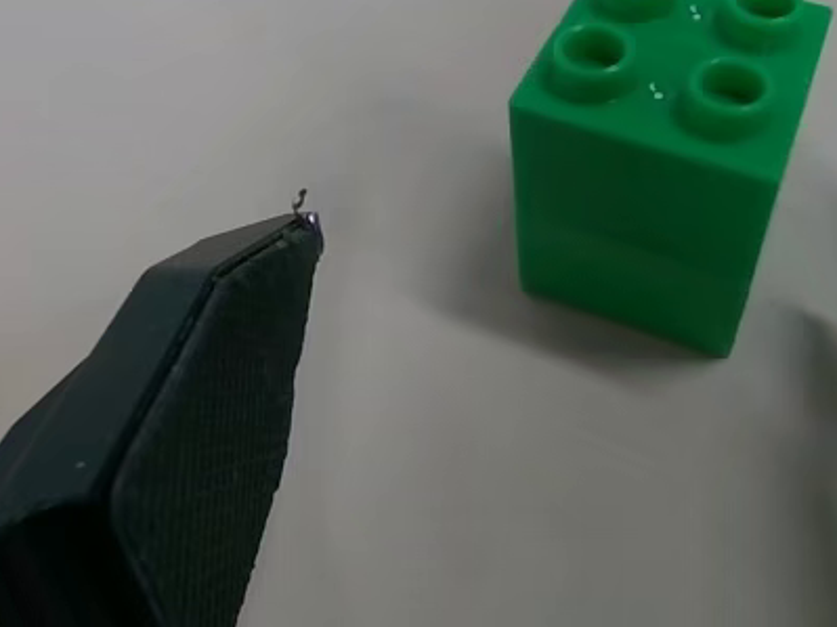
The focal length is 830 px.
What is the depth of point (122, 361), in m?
0.064
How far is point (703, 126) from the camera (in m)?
0.089
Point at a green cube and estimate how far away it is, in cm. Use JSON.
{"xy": [672, 147], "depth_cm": 8.9}
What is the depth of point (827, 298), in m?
0.116
